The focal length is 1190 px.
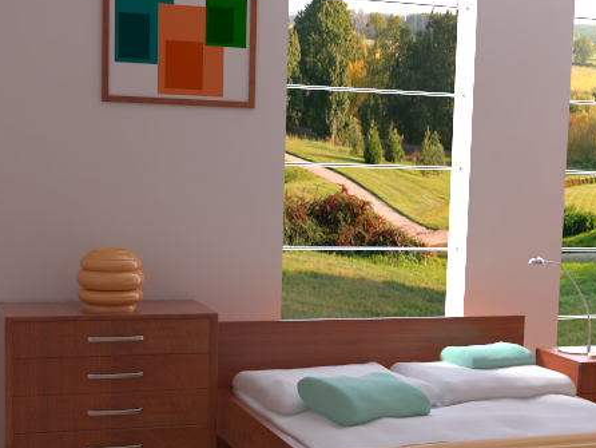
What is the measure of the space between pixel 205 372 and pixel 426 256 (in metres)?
3.19

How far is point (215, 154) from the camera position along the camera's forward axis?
200 inches

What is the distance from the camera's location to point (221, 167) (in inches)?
200

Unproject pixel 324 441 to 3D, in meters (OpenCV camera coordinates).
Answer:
(0.09, 0.73, 3.91)

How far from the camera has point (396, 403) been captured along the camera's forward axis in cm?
426

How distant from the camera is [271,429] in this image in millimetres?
4178

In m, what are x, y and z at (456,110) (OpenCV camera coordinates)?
(0.75, -0.53, 5.59)

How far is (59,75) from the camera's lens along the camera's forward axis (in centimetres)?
485

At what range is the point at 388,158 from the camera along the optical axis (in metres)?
7.54

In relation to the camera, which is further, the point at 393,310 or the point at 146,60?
the point at 393,310

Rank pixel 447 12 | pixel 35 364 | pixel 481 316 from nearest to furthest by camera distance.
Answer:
pixel 35 364
pixel 481 316
pixel 447 12

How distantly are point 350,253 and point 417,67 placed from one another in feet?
4.09

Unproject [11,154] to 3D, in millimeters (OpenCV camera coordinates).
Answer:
(-1138, -273, 4809)

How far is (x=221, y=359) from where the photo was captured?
488 cm

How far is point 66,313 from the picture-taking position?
457 centimetres

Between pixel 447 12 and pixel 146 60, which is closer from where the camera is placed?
pixel 146 60

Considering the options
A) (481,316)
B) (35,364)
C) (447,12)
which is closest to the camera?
(35,364)

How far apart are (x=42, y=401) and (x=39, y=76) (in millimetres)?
1297

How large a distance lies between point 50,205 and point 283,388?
1262 millimetres

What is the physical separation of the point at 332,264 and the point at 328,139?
0.78 meters

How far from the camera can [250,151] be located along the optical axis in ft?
16.8

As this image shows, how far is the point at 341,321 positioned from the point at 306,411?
29.8 inches

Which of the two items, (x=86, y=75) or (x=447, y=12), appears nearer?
(x=86, y=75)
